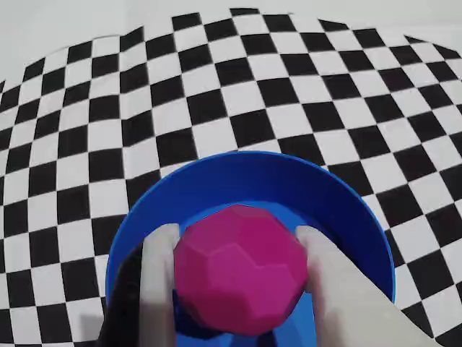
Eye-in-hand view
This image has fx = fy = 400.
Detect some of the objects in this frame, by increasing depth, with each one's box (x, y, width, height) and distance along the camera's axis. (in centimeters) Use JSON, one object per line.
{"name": "blue bowl", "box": [106, 152, 289, 149], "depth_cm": 16.8}
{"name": "black and white checkered cloth", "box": [0, 9, 462, 338], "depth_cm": 20.5}

